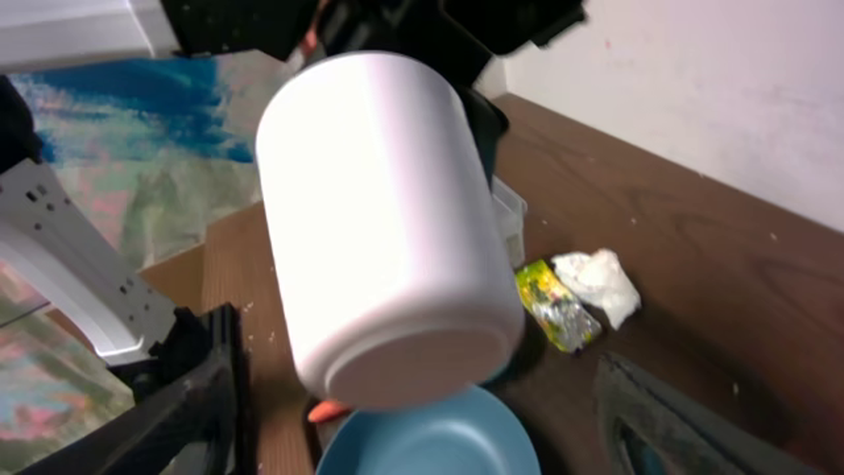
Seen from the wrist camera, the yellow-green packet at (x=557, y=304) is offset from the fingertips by 6 in to the right.
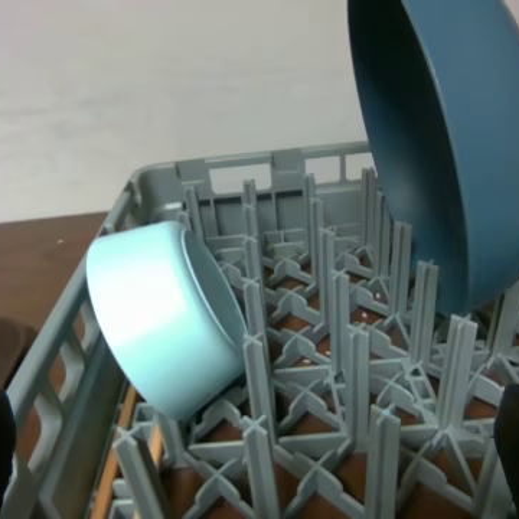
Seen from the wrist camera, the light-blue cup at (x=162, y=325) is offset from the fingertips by 2 in to the left.
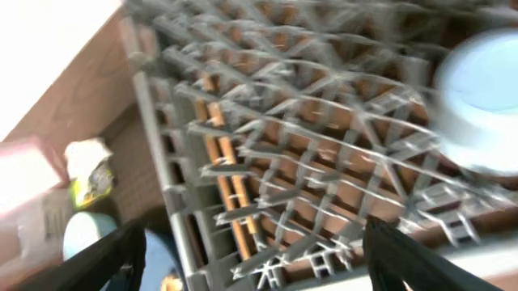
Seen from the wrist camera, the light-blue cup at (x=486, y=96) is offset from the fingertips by 5 in to the right.
